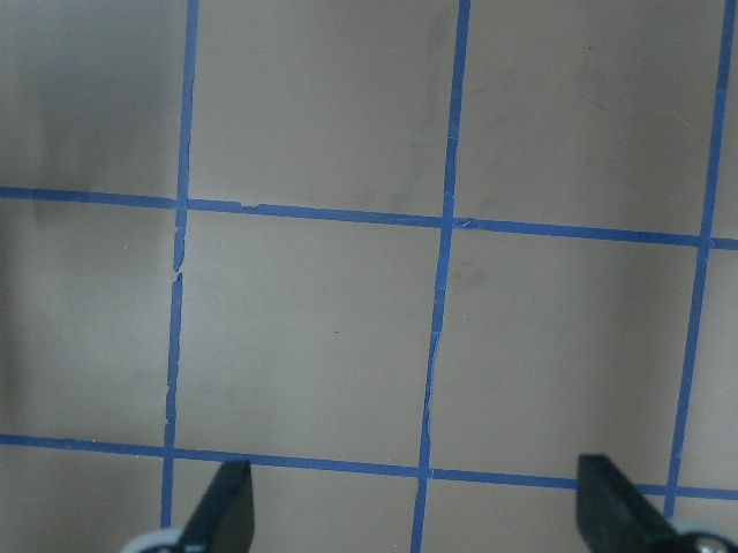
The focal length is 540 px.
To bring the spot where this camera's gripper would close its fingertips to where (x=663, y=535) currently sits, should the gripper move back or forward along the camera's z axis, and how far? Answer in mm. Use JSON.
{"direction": "back", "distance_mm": 52}

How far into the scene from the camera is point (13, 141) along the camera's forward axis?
48.6 cm

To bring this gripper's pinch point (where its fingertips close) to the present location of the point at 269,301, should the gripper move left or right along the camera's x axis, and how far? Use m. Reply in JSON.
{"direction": "left", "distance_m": 0.106}

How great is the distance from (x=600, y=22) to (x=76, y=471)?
63.6 centimetres

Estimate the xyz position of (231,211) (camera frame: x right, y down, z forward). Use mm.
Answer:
(-127, -61, 489)

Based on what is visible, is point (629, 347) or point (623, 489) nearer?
point (623, 489)

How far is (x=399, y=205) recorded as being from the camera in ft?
1.596

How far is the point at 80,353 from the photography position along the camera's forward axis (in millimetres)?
501

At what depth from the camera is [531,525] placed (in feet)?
1.667

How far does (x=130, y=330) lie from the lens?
498 millimetres

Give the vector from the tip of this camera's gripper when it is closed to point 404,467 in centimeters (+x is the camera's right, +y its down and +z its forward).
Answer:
(1.9, 12.0, 34.5)

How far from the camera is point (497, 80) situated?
0.477 m

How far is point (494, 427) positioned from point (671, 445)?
168mm

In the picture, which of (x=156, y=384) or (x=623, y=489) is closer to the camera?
(x=623, y=489)

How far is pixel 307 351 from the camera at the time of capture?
0.498 meters

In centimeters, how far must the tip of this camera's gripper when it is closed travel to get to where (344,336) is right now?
33.8

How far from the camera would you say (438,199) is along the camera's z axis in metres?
0.486

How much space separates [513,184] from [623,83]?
0.430ft

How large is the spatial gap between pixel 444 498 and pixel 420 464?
40 millimetres

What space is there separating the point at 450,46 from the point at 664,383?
1.198ft

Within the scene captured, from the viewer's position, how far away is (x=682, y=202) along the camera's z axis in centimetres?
48.3

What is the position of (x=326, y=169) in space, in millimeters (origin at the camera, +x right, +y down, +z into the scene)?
(-40, -99, 485)

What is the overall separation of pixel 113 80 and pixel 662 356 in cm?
56.1

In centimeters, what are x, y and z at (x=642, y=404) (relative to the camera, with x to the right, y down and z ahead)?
(25.4, 11.8, 49.8)

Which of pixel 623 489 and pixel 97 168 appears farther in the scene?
pixel 97 168
